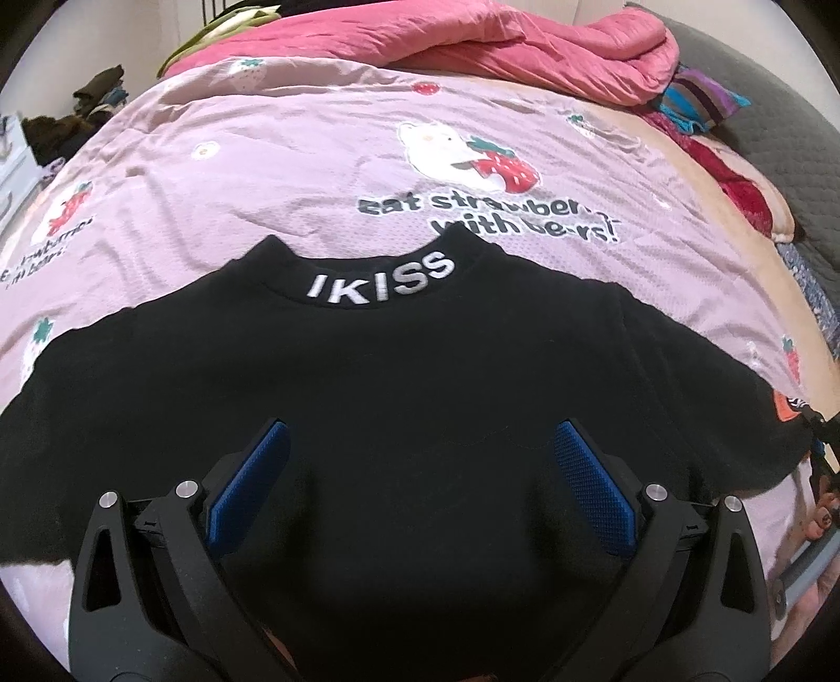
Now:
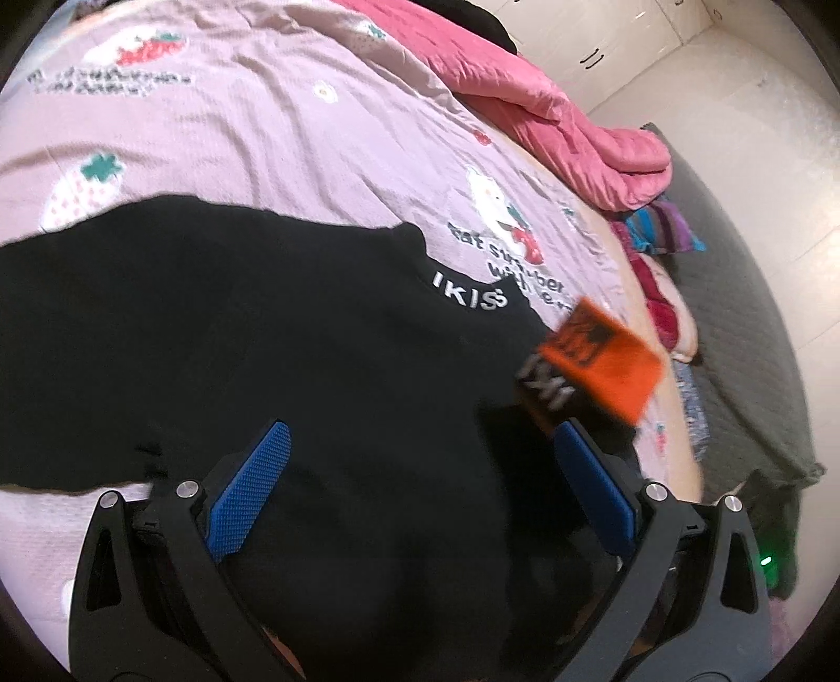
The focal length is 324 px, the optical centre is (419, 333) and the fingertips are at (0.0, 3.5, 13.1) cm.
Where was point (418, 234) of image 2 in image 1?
[277, 243]
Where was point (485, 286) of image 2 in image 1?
[402, 259]
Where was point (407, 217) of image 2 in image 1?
[287, 226]
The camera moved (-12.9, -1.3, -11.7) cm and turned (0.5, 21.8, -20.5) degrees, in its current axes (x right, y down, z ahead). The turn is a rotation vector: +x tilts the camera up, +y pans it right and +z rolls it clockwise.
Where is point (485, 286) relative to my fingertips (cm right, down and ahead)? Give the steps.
In image 1: (402, 259)
Lens distortion: small
With the camera's turn undone = (402, 259) rotated by (-0.5, -21.8, 20.5) degrees = (303, 232)
Shift in x = 303 − 485 = -182 px
Pixels from centre = 303 − 419 = -116 px
Depth = (focal length × move right − pixels from centre × move ahead) / shift = (324 × (-12.9) − (-116) × (-11.7)) / (-182) = (-4179.6 − 1357.2) / (-182) = -5536.8 / (-182) = 30.4 cm
Right of the camera = (x − centre x) × depth / focal length = (485 − 419) × 30.4 / 324 = 6.2 cm
Down from the camera = (y − centre y) × depth / focal length = (286 − 333) × 30.4 / 324 = -4.4 cm
From the fingertips = (right, down, depth) − fingertips = (6.2, -4.4, 30.4) − (0.0, 3.5, 13.1) = (6.2, -7.9, 17.3) cm
If I closed now, would that point be between the fingertips? no
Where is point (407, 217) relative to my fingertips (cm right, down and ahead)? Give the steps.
In image 1: (287, 226)
Lens distortion: large, but it mostly cancels out here
With the camera's turn undone = (287, 226) rotated by (-0.5, -21.8, 20.5) degrees = (176, 129)
Shift in x = 176 − 407 = -231 px
Pixels from centre = 176 − 419 = -243 px
Depth = (focal length × move right − pixels from centre × move ahead) / shift = (324 × (-12.9) − (-243) × (-11.7)) / (-231) = (-4179.6 − 2843.1) / (-231) = -7022.7 / (-231) = 30.4 cm
Right of the camera ≈ -1.2 cm
Down from the camera ≈ -11.4 cm
From the fingertips = (right, down, depth) − fingertips = (-1.2, -11.4, 30.4) − (0.0, 3.5, 13.1) = (-1.2, -14.9, 17.3) cm
If I closed now, would that point be between the fingertips? no
